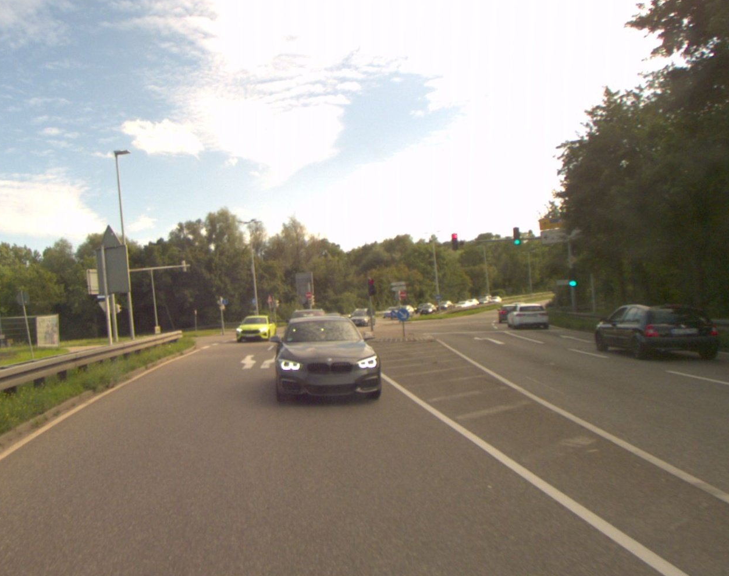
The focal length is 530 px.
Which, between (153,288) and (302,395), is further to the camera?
(153,288)

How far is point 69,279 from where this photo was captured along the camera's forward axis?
6995 centimetres

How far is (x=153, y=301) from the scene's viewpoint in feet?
215

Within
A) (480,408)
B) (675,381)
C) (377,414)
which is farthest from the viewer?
(675,381)

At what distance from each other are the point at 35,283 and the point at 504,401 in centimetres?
7295

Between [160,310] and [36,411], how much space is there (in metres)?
66.7

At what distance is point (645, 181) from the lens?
83.5ft

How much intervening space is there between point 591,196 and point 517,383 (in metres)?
17.9

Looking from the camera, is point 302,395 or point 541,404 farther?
point 302,395

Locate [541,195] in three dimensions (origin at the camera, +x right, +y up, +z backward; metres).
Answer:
(8.41, 4.60, -30.07)

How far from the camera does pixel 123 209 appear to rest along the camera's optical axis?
20341 millimetres

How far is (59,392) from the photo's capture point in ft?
29.5

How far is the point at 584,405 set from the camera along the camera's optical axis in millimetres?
9281

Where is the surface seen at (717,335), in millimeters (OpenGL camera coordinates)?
(7482, -1116, -13810)

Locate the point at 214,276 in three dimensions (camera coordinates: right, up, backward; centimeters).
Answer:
(-2053, 157, -6849)

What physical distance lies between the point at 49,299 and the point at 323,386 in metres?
70.4

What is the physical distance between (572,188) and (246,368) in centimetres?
2005

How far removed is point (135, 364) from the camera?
14.3 metres

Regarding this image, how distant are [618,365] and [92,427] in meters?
12.7

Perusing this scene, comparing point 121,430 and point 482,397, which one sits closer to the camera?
point 121,430

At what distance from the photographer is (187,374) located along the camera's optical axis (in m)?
14.1

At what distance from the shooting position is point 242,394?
1052 cm

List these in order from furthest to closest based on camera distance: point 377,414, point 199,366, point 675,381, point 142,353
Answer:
point 142,353, point 199,366, point 675,381, point 377,414
